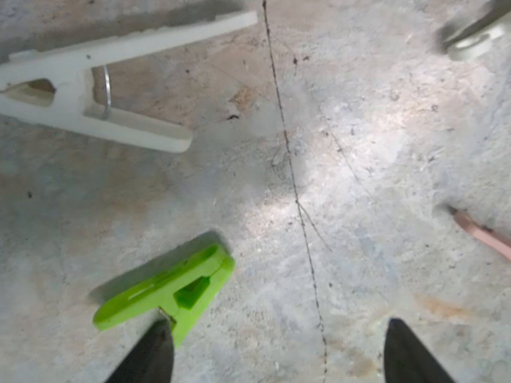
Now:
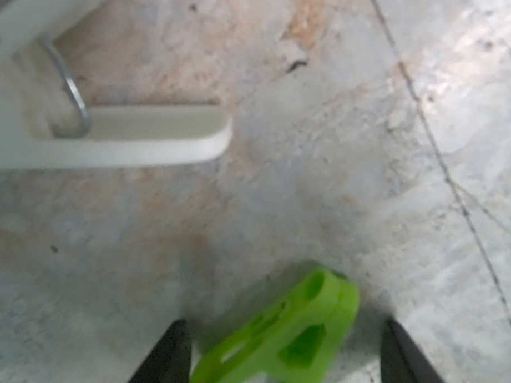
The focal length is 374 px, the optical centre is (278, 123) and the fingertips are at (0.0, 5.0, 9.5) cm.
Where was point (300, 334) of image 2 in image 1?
[193, 281]
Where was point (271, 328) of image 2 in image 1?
[172, 277]
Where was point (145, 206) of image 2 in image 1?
[111, 178]
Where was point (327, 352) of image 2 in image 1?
[206, 301]
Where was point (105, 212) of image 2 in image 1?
[82, 175]
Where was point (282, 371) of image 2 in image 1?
[173, 308]
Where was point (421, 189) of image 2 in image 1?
[282, 203]
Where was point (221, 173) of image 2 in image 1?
[170, 167]
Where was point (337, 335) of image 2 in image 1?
[216, 285]
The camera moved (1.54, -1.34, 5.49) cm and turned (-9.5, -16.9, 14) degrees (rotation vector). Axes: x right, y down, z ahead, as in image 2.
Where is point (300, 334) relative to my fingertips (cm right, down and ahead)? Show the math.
In image 1: (193, 281)
Lens distortion: small
With the camera's turn undone = (193, 281) rotated by (9.5, 16.9, -14) degrees = (336, 213)
Shift in y = 213 - 334 = -121 px
Pixels from centre = 213 - 123 = 90 px
Depth = (focal length × move down - pixels from centre × move ahead) / shift = (374 × (-1.34) - 90 × 5.49) / (-121) = (-501.16 - 494.1) / (-121) = -995.26 / (-121) = 8.2 cm
Right of the camera ≈ 0.5 cm
Down from the camera ≈ 4.3 cm
Offset = (right, down, depth) - fingertips = (0.5, 4.3, 8.2) - (0.0, 5.0, 9.5) = (0.5, -0.7, -1.3) cm
If I closed now, would that point be between the fingertips? maybe
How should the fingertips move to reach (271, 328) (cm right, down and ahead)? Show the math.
In image 1: (172, 277)
Lens distortion: small
With the camera's turn undone = (172, 277) rotated by (9.5, 16.9, -14) degrees = (316, 212)
Shift in y = 212 - 328 = -116 px
Pixels from centre = 212 - 123 = 89 px
Depth = (focal length × move down - pixels from centre × move ahead) / shift = (374 × (-1.34) - 89 × 5.49) / (-116) = (-501.16 - 488.61) / (-116) = -989.77 / (-116) = 8.5 cm
Right of the camera ≈ -0.1 cm
Down from the camera ≈ 4.4 cm
Offset = (right, down, depth) - fingertips = (-0.1, 4.4, 8.5) - (0.0, 5.0, 9.5) = (-0.1, -0.6, -1.0) cm
If I closed now, would that point be between the fingertips? maybe
